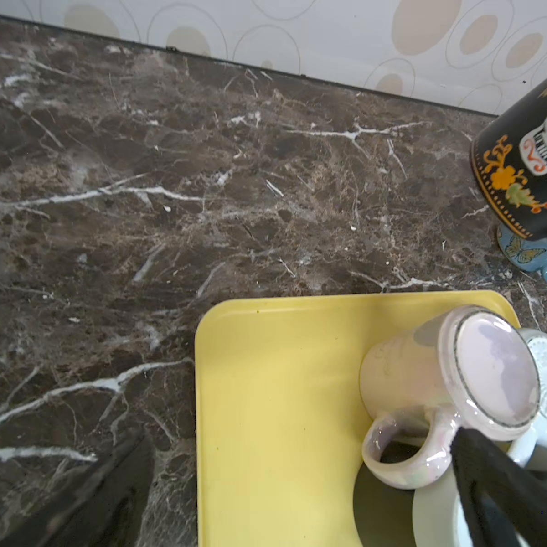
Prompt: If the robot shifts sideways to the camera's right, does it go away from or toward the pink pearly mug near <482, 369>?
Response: toward

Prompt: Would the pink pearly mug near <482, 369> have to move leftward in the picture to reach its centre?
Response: yes

